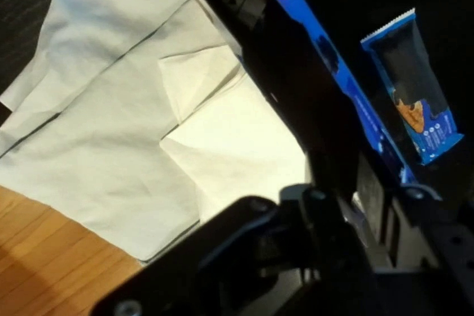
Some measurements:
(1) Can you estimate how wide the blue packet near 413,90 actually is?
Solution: 4 centimeters
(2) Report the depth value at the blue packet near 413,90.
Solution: 37 centimeters
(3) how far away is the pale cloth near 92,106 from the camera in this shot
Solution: 33 centimeters
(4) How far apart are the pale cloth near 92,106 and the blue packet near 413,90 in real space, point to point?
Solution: 27 centimeters
